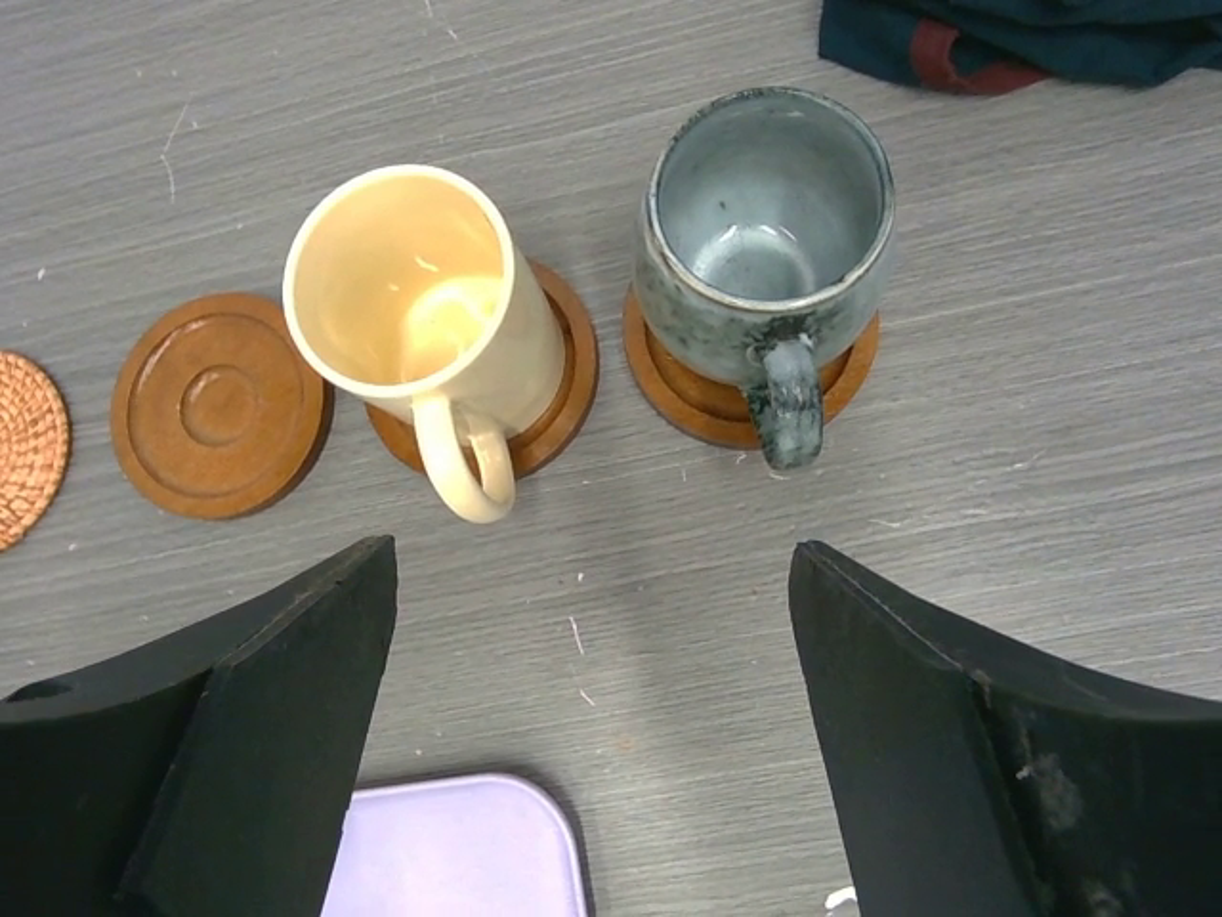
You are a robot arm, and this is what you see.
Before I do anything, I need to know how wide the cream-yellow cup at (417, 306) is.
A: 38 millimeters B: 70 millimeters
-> B
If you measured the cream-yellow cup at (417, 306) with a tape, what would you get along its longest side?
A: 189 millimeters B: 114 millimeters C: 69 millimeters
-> B
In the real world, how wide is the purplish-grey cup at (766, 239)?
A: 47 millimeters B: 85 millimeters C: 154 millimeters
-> B
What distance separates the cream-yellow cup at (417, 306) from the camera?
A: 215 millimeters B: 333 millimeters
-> B
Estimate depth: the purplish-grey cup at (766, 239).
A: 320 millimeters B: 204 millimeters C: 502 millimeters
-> A
